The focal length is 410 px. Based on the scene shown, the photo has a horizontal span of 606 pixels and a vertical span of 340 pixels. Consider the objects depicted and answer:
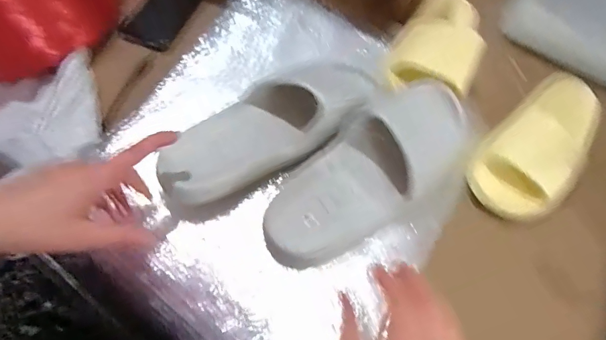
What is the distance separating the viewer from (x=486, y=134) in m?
0.541

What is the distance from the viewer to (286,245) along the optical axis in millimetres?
422

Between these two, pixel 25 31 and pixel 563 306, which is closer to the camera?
pixel 563 306

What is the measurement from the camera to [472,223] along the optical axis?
475 mm

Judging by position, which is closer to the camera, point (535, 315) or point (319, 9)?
point (535, 315)

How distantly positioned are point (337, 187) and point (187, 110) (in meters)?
0.211

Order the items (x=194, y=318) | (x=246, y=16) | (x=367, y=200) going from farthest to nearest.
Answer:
(x=246, y=16) > (x=367, y=200) > (x=194, y=318)

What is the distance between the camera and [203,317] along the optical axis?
0.397 metres

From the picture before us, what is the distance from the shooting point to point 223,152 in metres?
0.440

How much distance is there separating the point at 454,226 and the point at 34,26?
1.809 ft

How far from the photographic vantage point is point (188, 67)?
0.526m

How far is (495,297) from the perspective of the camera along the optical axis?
17.32 inches

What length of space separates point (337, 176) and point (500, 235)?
0.664ft

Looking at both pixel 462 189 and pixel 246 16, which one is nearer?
pixel 462 189

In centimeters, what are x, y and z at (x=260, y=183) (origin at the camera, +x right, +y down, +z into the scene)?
(-4.6, 1.4, 44.8)

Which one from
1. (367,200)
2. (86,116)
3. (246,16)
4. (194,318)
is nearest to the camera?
(194,318)

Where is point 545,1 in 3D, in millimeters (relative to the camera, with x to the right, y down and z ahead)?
(383, -266, 655)

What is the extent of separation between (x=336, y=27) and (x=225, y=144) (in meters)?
0.264

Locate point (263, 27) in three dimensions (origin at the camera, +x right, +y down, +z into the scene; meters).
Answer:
(-0.053, -0.192, 0.559)

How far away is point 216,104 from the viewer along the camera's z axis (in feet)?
1.720

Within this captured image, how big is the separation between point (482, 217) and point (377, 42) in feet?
0.954

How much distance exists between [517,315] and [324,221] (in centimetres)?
22.4

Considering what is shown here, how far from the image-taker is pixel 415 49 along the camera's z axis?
0.574 meters
